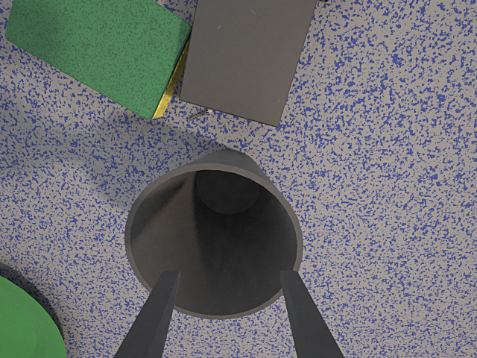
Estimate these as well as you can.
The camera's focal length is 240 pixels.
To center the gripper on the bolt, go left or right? left
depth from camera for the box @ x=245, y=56 It's about 15.1 centimeters away.
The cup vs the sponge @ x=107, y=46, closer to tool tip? That would be the cup.
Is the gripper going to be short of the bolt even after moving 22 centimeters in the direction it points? no
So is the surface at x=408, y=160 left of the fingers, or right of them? Right!
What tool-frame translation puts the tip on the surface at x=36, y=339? I'd say 22.9 centimeters left, 19.4 centimeters down and 13.1 centimeters forward.
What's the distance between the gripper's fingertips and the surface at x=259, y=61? Close to 12.3 centimeters.
